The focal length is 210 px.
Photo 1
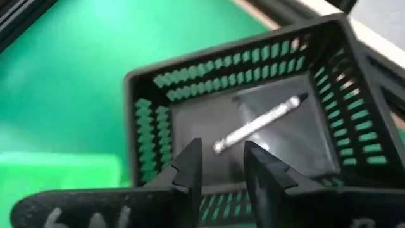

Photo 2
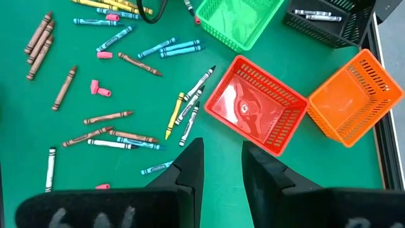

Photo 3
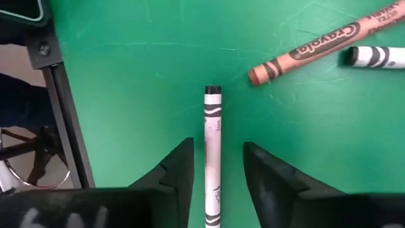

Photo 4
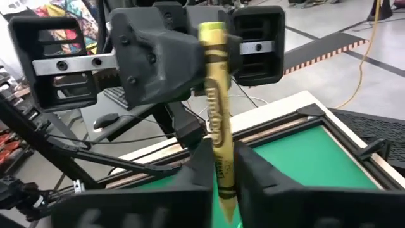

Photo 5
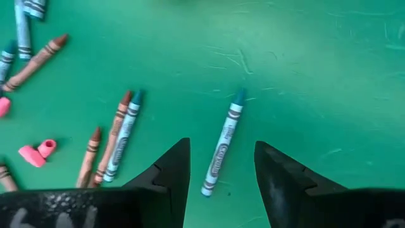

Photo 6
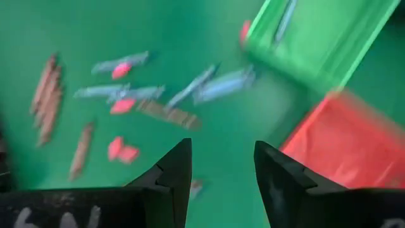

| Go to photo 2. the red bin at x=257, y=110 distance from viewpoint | 39.4 centimetres |
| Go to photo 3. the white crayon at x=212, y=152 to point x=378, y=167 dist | 7.4 centimetres |
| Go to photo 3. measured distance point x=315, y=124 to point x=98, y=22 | 11.8 centimetres |
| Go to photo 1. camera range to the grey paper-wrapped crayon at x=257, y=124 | 16.5 centimetres |
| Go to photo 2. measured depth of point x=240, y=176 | 38.4 centimetres |
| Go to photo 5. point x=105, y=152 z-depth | 18.4 centimetres |
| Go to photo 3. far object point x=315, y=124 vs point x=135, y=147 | point x=135, y=147 |
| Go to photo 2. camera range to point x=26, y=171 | 35.5 centimetres |
